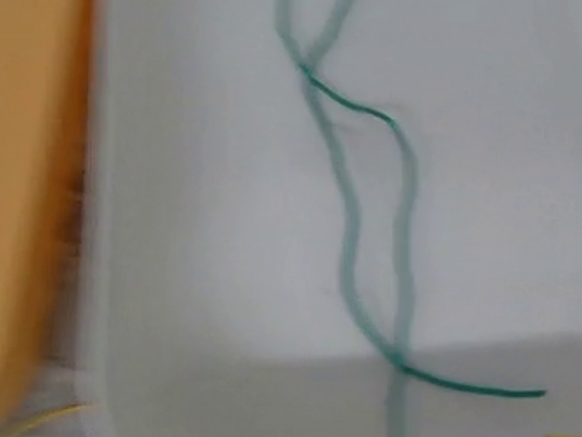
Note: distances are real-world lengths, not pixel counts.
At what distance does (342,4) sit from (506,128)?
0.111 m

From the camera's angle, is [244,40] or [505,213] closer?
[505,213]

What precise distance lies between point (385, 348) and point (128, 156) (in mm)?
138

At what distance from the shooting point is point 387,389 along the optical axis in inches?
11.58

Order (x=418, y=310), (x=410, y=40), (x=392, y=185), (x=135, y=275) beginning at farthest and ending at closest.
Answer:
(x=410, y=40)
(x=392, y=185)
(x=418, y=310)
(x=135, y=275)

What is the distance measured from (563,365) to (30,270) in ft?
0.746

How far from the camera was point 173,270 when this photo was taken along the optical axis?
31.8cm

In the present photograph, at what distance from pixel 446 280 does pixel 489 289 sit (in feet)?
0.067

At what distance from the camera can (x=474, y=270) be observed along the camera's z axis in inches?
12.20

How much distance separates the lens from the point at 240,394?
298mm

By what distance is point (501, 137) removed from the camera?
33.2 cm

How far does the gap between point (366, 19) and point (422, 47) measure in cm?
3.3

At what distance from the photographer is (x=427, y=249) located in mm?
314

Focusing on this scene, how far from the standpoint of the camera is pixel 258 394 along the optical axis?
0.297 metres

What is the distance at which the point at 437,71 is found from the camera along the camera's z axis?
0.346 meters

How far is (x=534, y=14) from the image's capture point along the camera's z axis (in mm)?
355

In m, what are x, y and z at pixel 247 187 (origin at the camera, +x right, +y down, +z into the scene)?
(-0.020, -0.015, 0.330)

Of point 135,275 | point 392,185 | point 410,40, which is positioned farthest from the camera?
point 410,40

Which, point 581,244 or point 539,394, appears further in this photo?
point 581,244

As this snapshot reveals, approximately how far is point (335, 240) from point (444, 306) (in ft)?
0.194

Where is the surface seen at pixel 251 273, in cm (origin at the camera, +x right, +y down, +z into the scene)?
(-1.8, 2.5, 31.6)

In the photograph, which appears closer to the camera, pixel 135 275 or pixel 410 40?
pixel 135 275

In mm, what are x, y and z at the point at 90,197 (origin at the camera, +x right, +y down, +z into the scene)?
(-96, -10, 338)
